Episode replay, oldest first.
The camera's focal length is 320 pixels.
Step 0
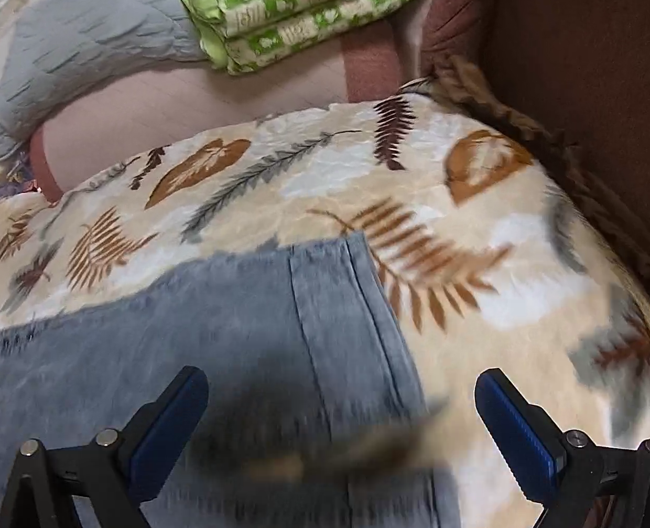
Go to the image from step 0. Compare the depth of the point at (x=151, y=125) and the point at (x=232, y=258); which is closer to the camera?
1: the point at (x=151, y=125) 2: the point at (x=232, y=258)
2
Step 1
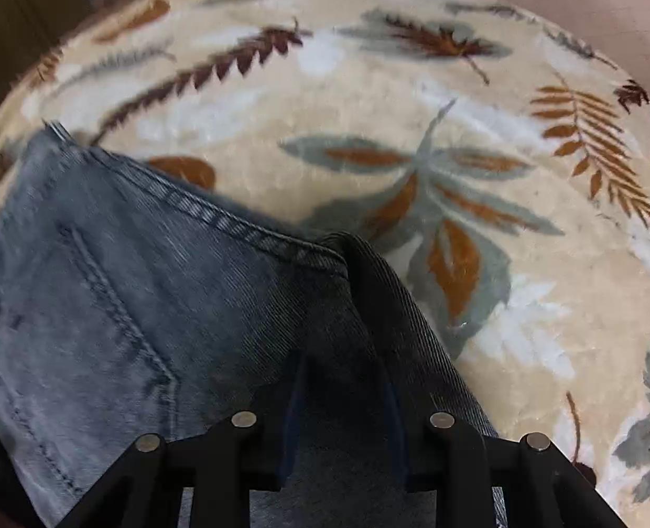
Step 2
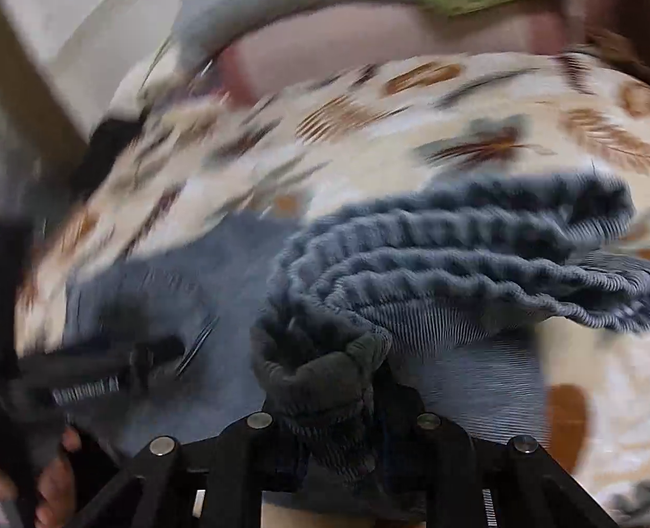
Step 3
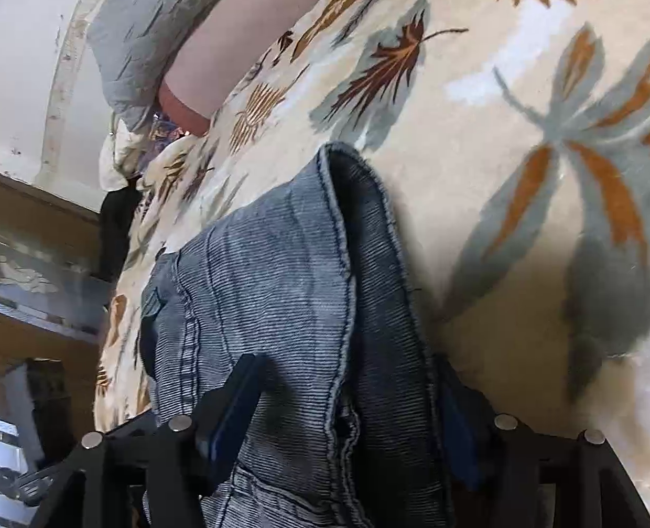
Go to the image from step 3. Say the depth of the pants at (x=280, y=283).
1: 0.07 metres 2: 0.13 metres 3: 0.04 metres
2
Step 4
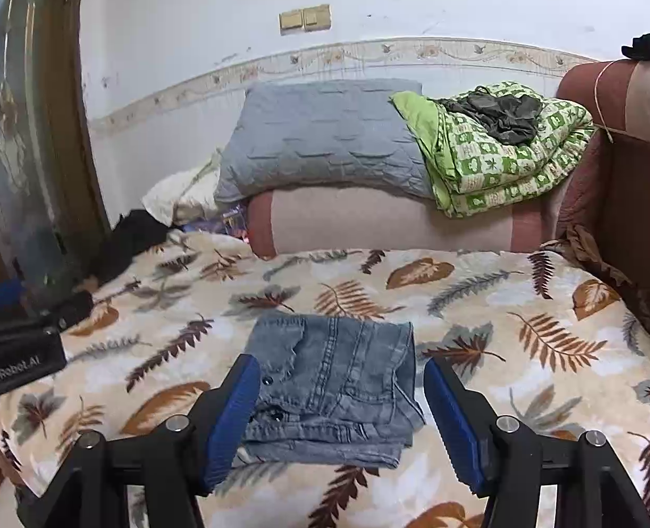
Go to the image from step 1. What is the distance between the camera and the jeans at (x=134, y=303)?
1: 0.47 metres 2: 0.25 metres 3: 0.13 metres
3
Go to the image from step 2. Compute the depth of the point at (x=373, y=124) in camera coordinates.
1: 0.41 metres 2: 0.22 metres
1
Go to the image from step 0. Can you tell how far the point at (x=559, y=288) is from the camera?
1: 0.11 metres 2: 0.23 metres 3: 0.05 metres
2
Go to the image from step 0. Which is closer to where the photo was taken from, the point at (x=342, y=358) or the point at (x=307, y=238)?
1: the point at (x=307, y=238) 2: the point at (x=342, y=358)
2
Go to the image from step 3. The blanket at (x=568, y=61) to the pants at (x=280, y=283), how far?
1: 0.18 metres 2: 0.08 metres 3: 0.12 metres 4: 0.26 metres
1
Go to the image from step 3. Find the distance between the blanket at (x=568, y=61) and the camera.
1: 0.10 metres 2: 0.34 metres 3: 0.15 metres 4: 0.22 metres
1
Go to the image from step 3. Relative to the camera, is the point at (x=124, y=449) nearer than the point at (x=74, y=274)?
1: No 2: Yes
2
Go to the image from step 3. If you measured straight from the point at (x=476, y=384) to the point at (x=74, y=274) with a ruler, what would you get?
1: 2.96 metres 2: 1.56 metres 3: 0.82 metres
2
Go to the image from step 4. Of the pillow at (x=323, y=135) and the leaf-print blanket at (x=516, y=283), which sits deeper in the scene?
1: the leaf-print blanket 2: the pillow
2
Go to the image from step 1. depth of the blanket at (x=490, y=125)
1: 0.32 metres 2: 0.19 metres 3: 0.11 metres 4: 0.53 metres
2
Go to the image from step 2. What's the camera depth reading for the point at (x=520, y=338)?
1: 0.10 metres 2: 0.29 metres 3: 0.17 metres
3
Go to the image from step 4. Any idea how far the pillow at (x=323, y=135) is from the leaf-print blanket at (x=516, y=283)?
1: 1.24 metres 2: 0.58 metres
2
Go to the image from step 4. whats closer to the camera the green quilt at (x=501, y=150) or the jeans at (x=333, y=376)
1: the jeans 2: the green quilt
1
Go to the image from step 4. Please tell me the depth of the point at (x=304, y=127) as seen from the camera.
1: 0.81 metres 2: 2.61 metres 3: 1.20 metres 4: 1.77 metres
1
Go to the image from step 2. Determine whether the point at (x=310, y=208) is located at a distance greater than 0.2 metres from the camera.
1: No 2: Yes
2
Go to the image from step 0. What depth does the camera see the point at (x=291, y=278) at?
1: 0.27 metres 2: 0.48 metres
1
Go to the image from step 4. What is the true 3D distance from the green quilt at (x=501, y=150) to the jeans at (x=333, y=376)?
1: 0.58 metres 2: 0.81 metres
1
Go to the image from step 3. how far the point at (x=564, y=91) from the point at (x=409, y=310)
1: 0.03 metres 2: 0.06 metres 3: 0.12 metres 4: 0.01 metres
3
